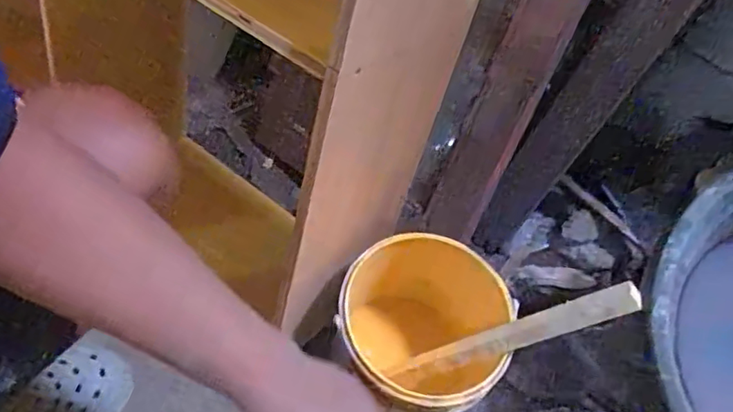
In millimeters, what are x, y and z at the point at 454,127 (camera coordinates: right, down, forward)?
(110, -98, 690)

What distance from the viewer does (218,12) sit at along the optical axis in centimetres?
45.1

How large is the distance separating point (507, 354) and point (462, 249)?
0.12m

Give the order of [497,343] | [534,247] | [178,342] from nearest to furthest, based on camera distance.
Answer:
[178,342], [497,343], [534,247]

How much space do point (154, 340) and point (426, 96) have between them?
335 mm

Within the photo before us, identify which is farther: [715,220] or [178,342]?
[715,220]

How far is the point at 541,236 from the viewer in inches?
34.10

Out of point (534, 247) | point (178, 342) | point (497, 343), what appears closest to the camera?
point (178, 342)

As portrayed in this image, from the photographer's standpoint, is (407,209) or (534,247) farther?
(534,247)

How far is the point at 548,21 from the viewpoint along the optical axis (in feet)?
1.79

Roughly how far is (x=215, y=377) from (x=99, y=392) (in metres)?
0.35

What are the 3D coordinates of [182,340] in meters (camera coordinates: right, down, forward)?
(-0.121, 0.088, 0.364)

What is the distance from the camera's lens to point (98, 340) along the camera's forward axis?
67.3 centimetres

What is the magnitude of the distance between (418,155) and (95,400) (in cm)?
46.3

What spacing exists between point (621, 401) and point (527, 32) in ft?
1.55

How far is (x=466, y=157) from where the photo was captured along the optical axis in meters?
0.70

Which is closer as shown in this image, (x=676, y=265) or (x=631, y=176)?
(x=676, y=265)

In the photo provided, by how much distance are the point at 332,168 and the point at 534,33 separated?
0.903 feet

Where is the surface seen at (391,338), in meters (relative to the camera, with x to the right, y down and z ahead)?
(0.032, 0.168, 0.704)

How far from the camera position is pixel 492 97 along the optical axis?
64.9 cm

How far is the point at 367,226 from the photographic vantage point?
0.72 meters

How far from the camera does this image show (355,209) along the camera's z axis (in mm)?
713

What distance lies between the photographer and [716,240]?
2.049 feet
